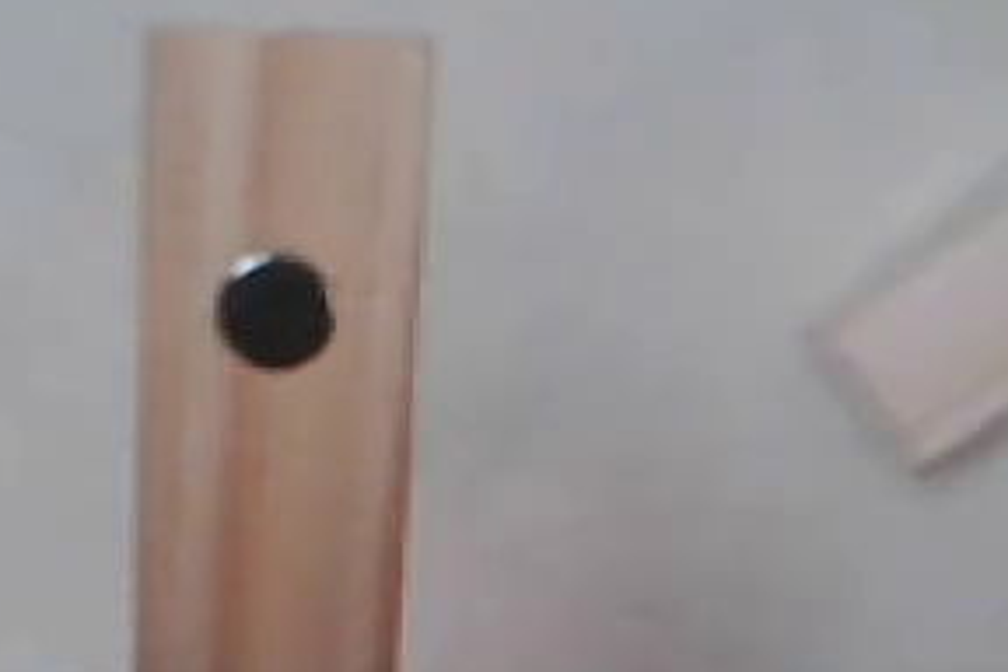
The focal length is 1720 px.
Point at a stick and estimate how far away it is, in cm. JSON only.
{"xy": [285, 141], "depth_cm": 8.9}
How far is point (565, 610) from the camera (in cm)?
18.4
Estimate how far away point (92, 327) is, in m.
0.17
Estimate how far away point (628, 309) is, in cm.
17.7
